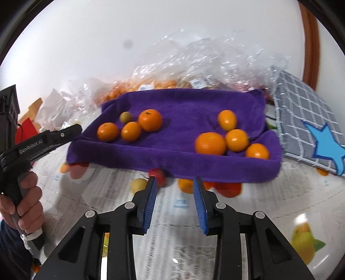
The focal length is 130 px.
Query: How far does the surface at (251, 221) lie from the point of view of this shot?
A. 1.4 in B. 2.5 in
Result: B
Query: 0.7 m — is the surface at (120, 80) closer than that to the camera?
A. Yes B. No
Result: A
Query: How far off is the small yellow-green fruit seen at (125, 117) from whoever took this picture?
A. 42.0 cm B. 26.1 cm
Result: B
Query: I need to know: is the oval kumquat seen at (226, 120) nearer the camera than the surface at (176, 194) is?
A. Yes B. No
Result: B
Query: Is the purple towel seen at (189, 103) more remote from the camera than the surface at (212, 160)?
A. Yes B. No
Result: A
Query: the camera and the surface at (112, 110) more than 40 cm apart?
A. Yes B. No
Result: B
